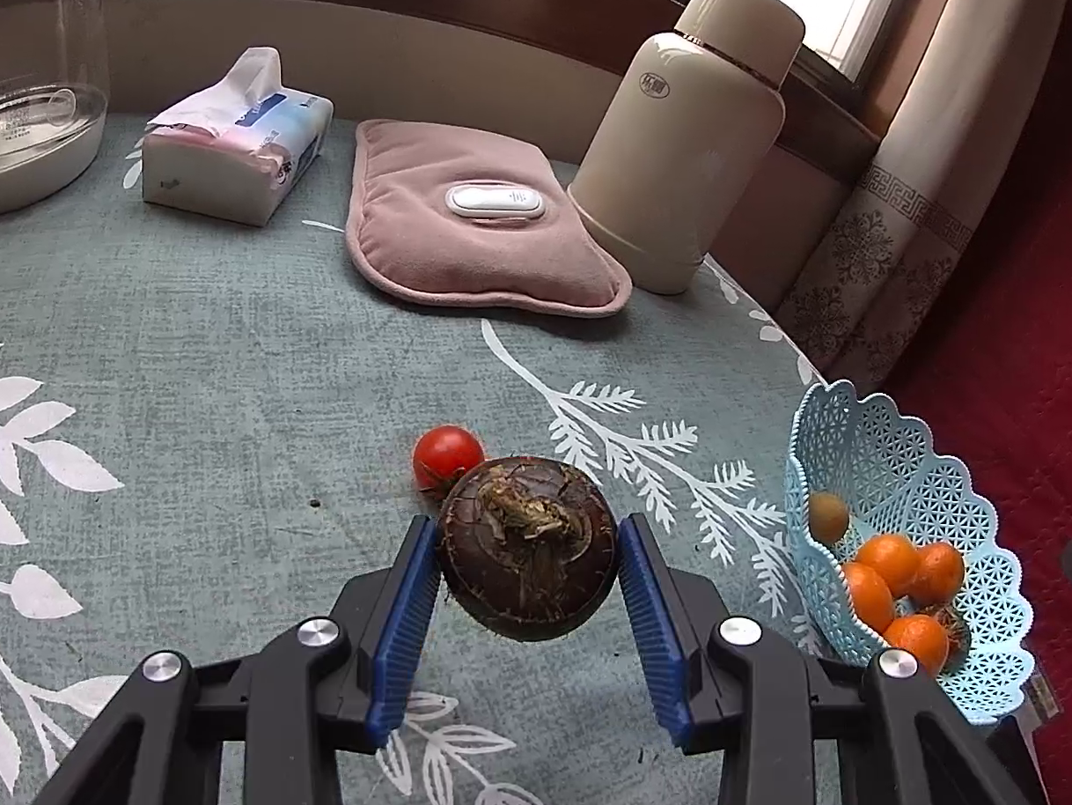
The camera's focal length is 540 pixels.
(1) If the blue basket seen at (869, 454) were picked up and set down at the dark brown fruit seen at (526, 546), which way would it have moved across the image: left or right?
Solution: Left
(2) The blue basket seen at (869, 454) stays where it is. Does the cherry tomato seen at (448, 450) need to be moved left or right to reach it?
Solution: Right
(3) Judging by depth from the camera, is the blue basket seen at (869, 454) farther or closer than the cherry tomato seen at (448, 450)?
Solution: Farther
